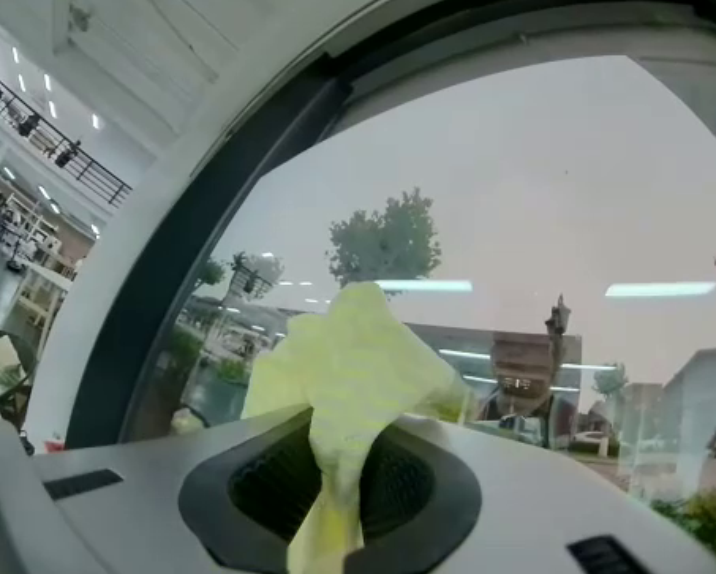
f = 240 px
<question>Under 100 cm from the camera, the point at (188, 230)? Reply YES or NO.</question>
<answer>YES.</answer>
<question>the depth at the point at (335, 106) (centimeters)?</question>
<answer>89.7 cm.</answer>
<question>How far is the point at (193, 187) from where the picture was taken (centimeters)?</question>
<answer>50.2 cm.</answer>
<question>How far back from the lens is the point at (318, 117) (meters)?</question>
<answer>0.825 m.</answer>
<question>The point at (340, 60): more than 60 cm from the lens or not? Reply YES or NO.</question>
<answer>YES.</answer>
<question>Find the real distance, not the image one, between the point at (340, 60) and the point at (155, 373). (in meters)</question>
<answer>1.365 m.</answer>
